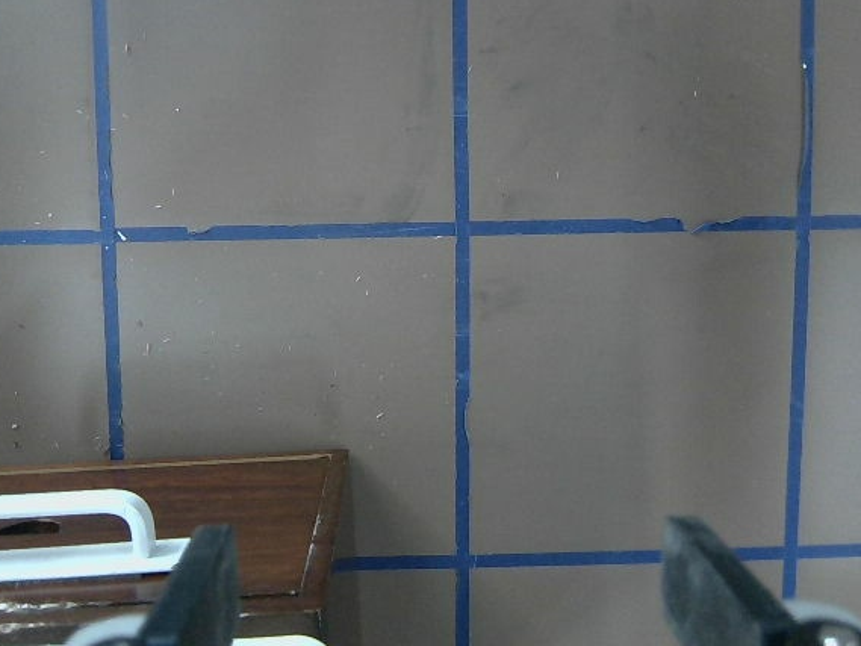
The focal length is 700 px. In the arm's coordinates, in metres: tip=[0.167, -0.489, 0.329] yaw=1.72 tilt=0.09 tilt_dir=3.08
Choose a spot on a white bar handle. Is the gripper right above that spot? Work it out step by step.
White bar handle: pixel (121, 503)
Where the gripper would land: (405, 360)
Error right in the picture ≈ -0.151 m
Error up in the picture ≈ -0.054 m
Picture right, in the arm's axes = (cos(yaw), sin(yaw)) = (cos(1.72), sin(1.72)) = (-0.149, 0.989)
Picture up, in the arm's axes = (-sin(yaw), cos(yaw)) = (-0.989, -0.149)
Move = error right × picture right + error up × picture up = -0.151 × (-0.149, 0.989) + (-0.054) × (-0.989, -0.149) = (0.076, -0.141) m
Target = tip + move = (0.167, -0.489) + (0.076, -0.141) = (0.243, -0.630) m
Distance to move = √(0.076² + (-0.141)²) = 0.160 m
Lined up (within 0.02 m)? 0.160 ≥ 0.02, so no
